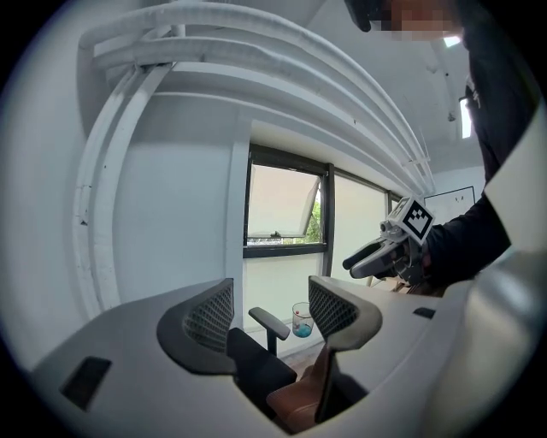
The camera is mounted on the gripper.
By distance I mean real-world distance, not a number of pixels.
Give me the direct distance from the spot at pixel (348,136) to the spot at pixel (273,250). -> Close to 53.7 inches.
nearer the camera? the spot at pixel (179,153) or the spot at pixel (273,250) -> The spot at pixel (179,153), it seems.
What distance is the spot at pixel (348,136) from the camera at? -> I'd say 43.1 inches.
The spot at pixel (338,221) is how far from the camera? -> I'd estimate 58.6 inches.
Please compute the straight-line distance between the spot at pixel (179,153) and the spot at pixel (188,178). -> roughly 6.3 inches
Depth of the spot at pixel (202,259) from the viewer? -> Approximately 25.1 inches.
